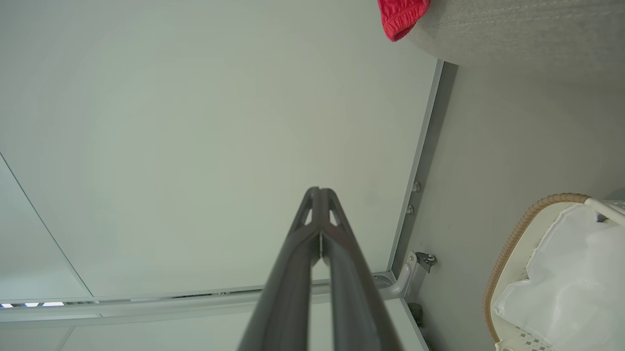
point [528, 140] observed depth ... 440 millimeters
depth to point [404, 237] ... 903 millimeters
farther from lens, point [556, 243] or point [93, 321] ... point [93, 321]
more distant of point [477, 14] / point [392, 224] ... point [392, 224]
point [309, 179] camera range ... 729 millimeters
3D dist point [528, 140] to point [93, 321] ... 1279 millimeters
